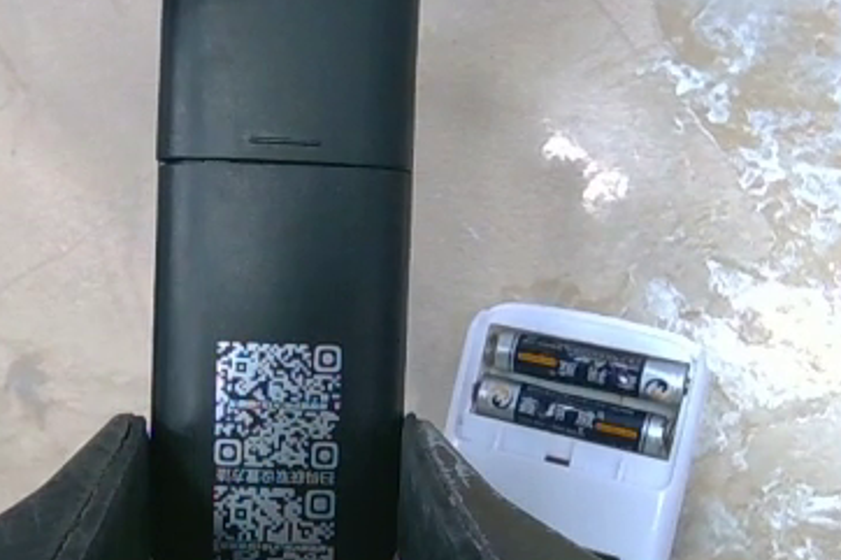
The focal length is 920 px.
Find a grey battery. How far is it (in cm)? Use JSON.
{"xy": [616, 426], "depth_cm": 20.3}
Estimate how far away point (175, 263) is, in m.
0.14
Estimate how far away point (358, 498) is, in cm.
13.8
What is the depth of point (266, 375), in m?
0.14
